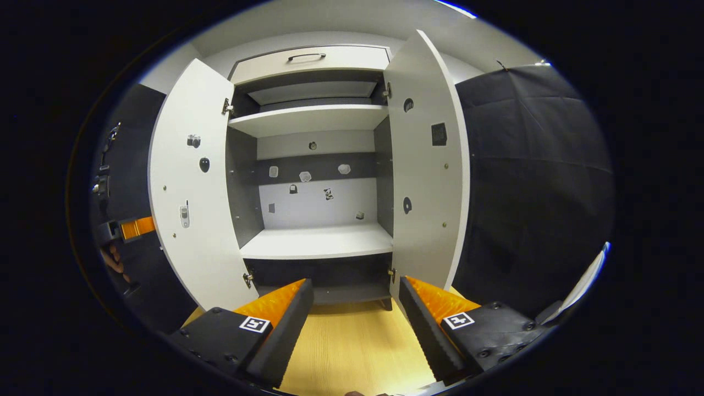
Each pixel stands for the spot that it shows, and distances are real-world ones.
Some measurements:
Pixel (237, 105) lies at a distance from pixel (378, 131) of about 528 mm.
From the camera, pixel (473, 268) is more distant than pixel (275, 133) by 222 mm.
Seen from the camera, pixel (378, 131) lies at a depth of 607 mm.
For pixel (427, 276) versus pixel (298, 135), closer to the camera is pixel (427, 276).
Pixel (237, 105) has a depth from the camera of 411 mm.
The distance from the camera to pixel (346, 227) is 695 mm.
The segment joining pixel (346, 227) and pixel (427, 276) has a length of 442 mm.
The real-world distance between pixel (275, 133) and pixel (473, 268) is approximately 1308 mm.
